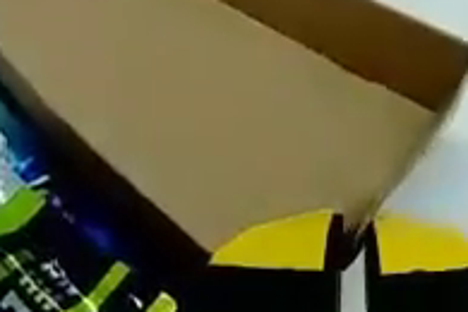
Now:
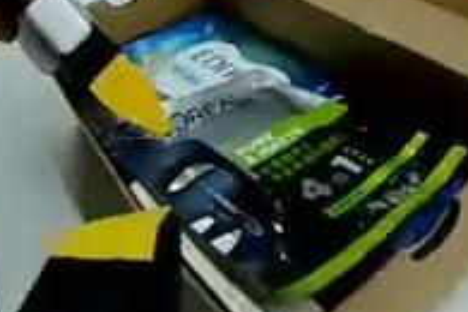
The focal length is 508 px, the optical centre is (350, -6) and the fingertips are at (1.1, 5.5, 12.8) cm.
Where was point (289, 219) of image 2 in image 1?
out of view
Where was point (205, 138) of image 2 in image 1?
out of view
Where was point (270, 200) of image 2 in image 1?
out of view
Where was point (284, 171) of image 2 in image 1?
out of view
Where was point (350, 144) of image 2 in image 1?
[32, 269]
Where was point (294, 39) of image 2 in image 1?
[6, 82]
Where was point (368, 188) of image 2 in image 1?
out of view
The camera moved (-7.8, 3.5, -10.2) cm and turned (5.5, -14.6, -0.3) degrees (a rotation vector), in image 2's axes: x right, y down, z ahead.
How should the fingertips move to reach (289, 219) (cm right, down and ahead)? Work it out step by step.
Same point in image 1: out of view, so can't triangulate
Depth ≈ 19.9 cm
Right of the camera ≈ -2.6 cm
Down from the camera ≈ 9.6 cm
Offset = (right, down, depth) - fingertips = (-2.6, 9.6, 19.9) - (1.1, 5.5, 12.8) = (-3.7, 4.1, 7.1) cm
Would the fingertips close on that exact spot? no
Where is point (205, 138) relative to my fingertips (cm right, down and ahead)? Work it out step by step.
Same point in image 1: out of view, so can't triangulate
Depth ≈ 25.4 cm
Right of the camera ≈ -7.7 cm
Down from the camera ≈ 7.6 cm
Offset = (right, down, depth) - fingertips = (-7.7, 7.6, 25.4) - (1.1, 5.5, 12.8) = (-8.8, 2.1, 12.6) cm
Would the fingertips close on that exact spot? no
